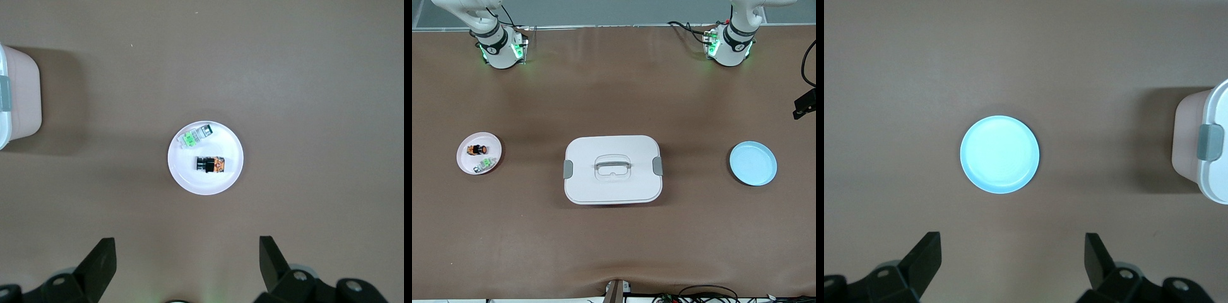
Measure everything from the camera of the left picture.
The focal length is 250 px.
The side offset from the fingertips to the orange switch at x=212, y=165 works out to 36 millimetres to the right.
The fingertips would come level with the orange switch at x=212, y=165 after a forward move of 424 millimetres.
